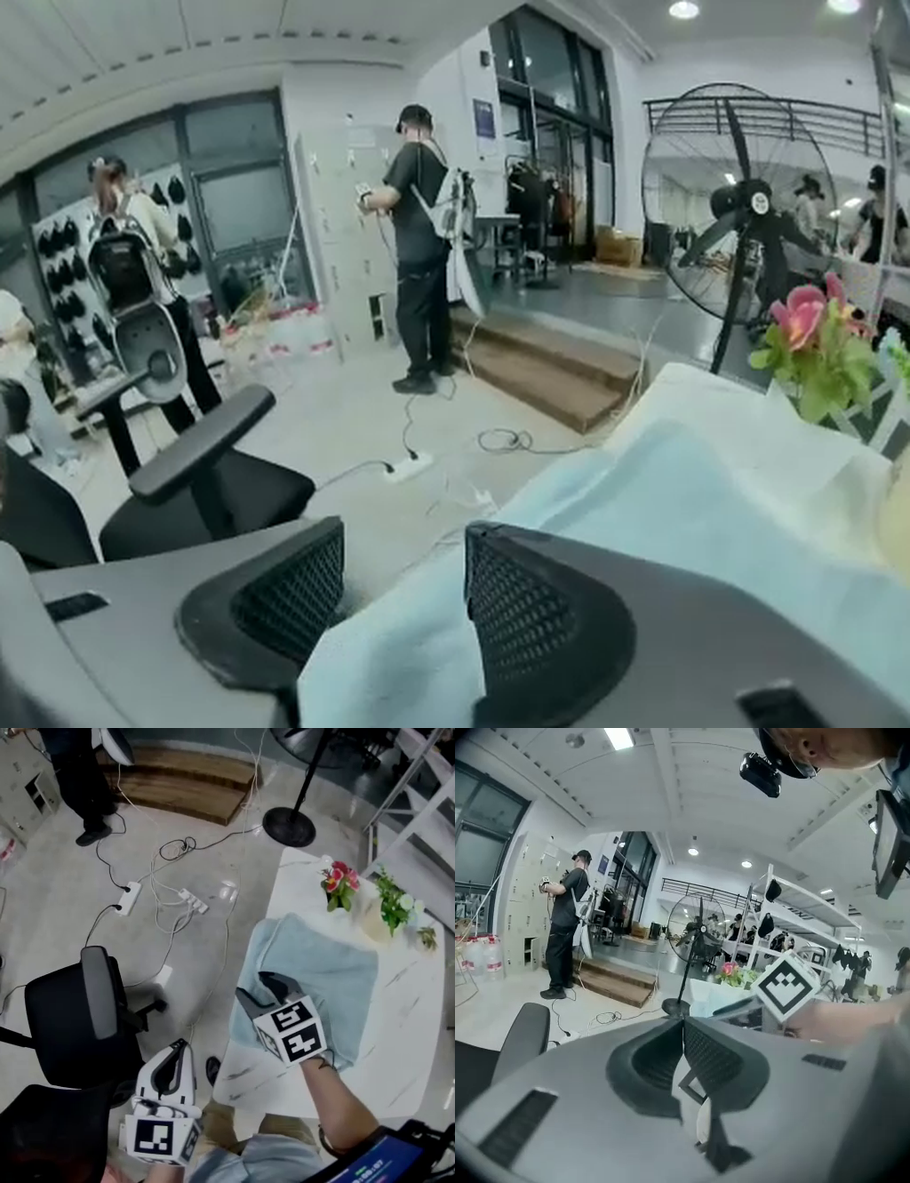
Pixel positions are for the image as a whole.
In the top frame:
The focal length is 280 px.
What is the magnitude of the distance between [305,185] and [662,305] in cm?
318.3

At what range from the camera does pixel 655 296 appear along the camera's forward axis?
2724 mm

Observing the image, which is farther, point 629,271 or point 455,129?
point 629,271

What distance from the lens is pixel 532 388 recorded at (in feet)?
5.268

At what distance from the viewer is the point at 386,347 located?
245.8cm

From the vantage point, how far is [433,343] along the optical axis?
1870mm

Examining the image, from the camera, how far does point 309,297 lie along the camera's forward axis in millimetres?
2587

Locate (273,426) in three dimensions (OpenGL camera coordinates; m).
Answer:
(-1.074, -0.367, -1.459)

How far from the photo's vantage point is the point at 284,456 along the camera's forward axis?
1228 millimetres

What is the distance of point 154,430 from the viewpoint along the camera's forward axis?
4.506ft

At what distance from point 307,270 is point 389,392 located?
166.4 cm

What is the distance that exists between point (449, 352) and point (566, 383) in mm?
771

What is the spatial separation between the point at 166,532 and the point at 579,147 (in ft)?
20.469

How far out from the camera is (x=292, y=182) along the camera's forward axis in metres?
2.143

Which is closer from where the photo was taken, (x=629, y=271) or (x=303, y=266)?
(x=303, y=266)

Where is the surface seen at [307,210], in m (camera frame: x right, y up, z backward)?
(-1.136, 1.260, -1.964)

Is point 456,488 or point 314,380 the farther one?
point 314,380

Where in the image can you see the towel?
(373, 689)
